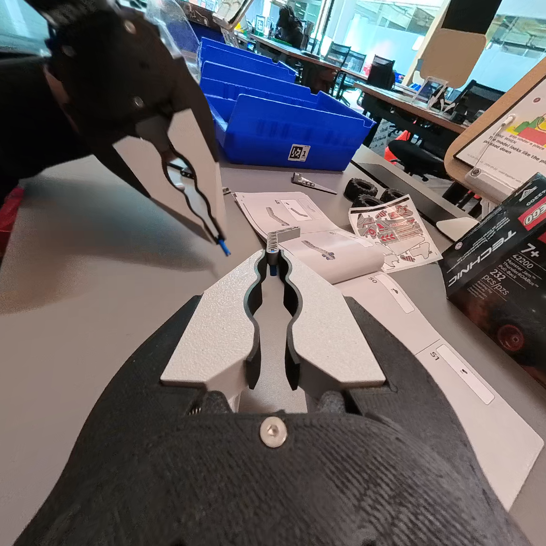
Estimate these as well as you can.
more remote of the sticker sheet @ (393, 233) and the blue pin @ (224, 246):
the sticker sheet
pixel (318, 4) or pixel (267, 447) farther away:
pixel (318, 4)
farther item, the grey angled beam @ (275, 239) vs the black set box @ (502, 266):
the black set box
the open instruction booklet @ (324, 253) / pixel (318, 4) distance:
680.6 centimetres
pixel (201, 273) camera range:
21.9 centimetres
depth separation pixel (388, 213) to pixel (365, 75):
446.4 centimetres
